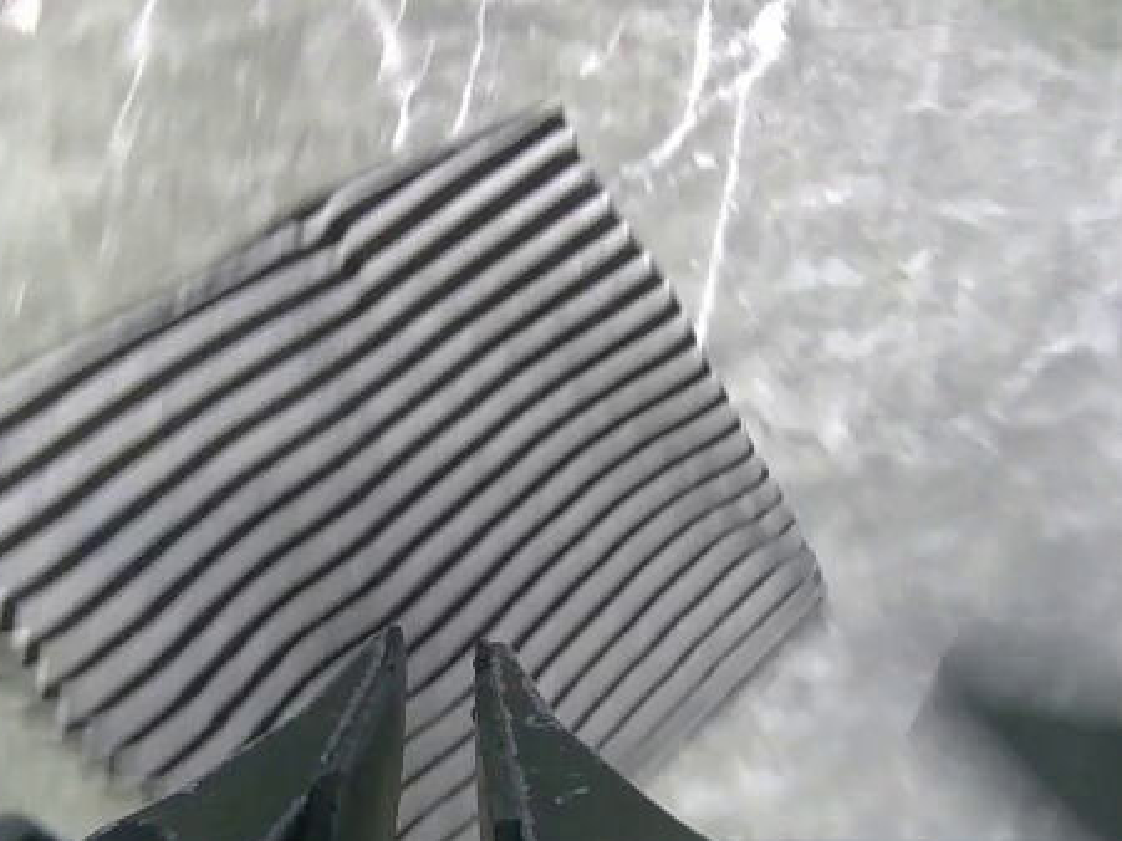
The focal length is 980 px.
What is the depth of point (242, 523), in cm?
25.4
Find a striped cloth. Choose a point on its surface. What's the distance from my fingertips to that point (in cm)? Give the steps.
Where the fingertips would meet: at (437, 659), depth ≈ 14.9 cm
Striped cloth: at (434, 411), depth ≈ 27.1 cm
Forward = object depth - fingertip depth = 27.1 - 14.9 = 12.2 cm
Right of the fingertips ≈ -0.6 cm
Down from the fingertips ≈ -5.4 cm
Straight-line distance = √(forward² + right² + down²) = √(12.2² + (-0.6)² + (-5.4)²) = 13.4 cm
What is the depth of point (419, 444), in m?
0.27
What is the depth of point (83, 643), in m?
0.24
